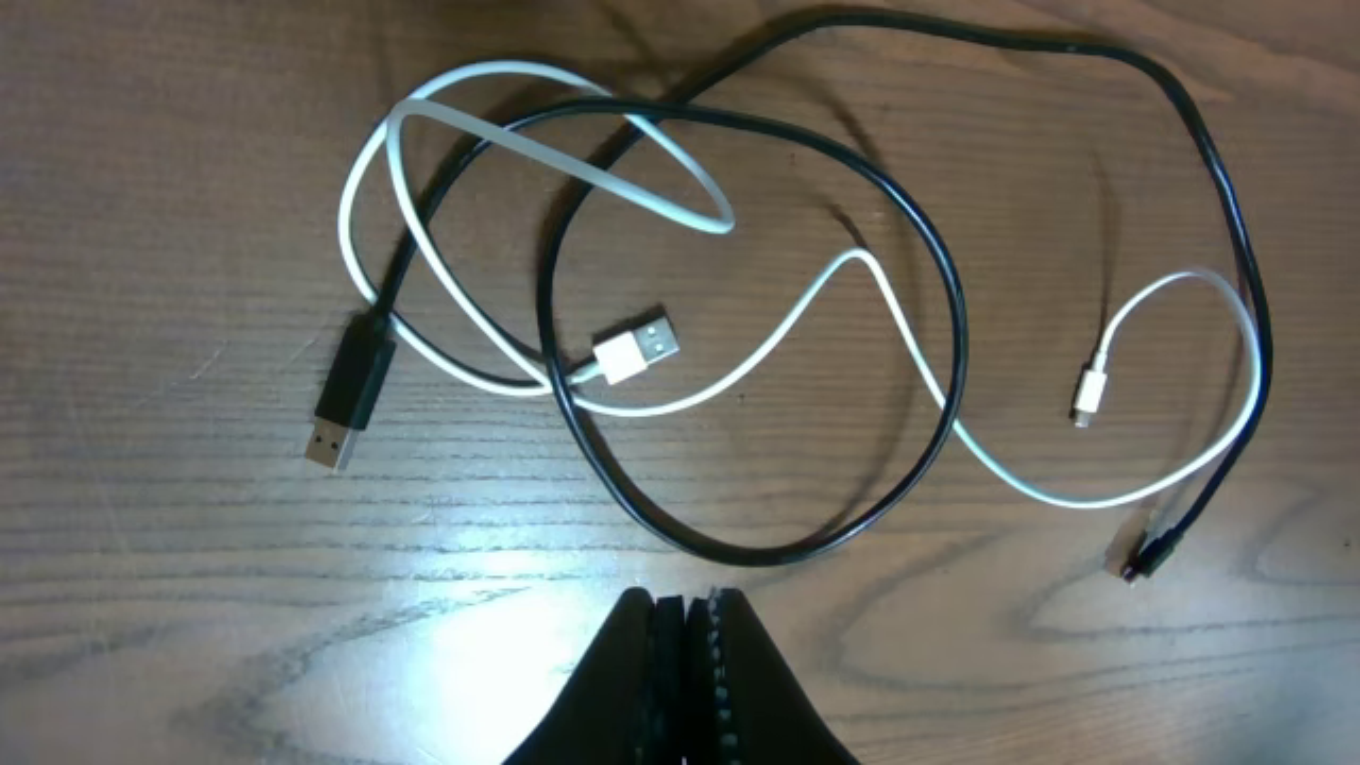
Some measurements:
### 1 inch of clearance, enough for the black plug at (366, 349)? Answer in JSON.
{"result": true}

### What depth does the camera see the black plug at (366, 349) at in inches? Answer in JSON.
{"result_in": 7.7}

